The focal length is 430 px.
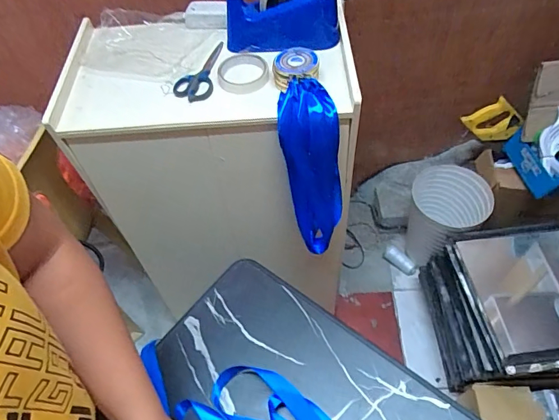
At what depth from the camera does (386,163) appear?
5.051 feet

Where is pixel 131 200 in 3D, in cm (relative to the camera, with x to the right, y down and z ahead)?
(-33.8, -2.2, 97.6)

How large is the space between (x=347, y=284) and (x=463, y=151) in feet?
1.99

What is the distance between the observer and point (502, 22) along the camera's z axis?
1.18 metres

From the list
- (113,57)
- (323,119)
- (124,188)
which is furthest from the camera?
(124,188)

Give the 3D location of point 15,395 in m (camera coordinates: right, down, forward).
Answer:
(-0.184, 0.130, 0.299)

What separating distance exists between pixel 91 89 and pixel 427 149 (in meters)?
1.10

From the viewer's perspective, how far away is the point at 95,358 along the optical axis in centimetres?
41.9

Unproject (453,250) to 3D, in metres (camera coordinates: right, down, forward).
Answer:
(0.460, 0.107, 1.128)

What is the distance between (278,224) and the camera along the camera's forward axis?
92.2 centimetres

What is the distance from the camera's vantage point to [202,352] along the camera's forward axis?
0.62 meters

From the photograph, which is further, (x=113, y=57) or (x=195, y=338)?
(x=113, y=57)

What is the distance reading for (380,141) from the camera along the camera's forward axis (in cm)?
149.8

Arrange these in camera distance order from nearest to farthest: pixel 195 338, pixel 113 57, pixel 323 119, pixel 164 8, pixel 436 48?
pixel 195 338, pixel 323 119, pixel 113 57, pixel 164 8, pixel 436 48

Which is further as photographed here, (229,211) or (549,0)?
(549,0)

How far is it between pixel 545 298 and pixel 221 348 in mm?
1284

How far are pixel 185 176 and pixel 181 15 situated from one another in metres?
0.35

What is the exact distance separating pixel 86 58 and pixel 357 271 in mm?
1020

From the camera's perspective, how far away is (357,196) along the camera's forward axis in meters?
1.63

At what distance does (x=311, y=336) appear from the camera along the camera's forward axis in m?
0.61

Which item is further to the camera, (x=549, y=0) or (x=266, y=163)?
(x=549, y=0)

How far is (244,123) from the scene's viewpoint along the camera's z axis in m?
0.74

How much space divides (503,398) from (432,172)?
0.60 meters
